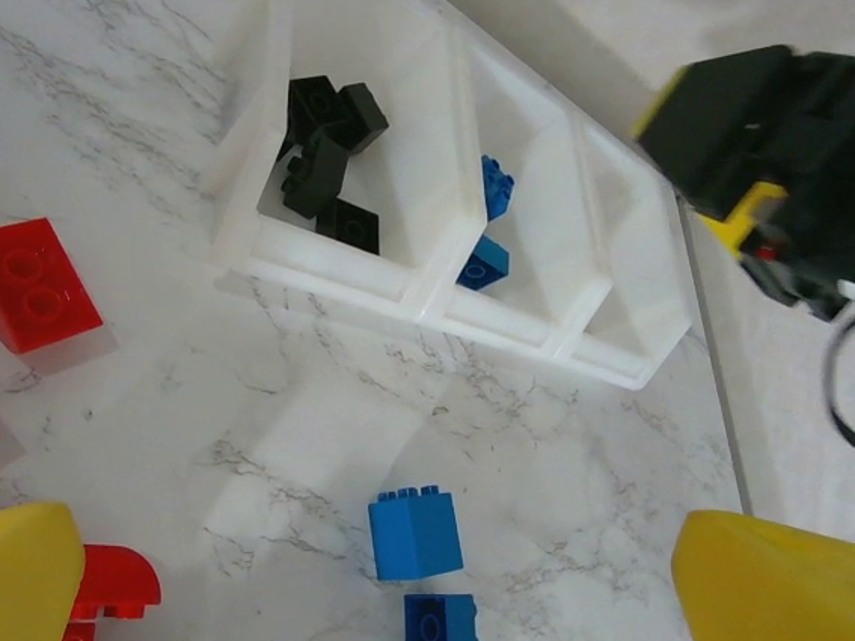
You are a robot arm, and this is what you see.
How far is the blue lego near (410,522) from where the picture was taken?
28.5 centimetres
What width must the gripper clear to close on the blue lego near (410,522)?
4.3 centimetres
